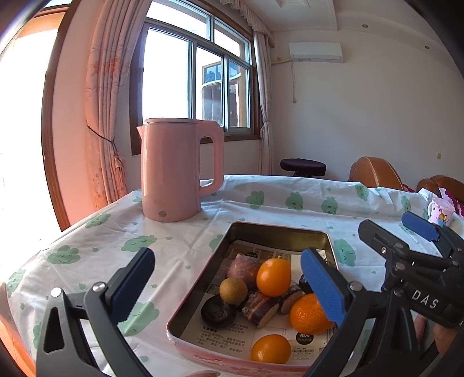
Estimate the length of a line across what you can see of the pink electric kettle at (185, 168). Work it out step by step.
Real size ≈ 18.2 cm
Edge pixels: (140, 171), (224, 166)
Apparent size = √((224 − 140)² + (171 − 166)²) = 84 px
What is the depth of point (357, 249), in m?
0.242
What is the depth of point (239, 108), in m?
2.015
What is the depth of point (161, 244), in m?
0.284
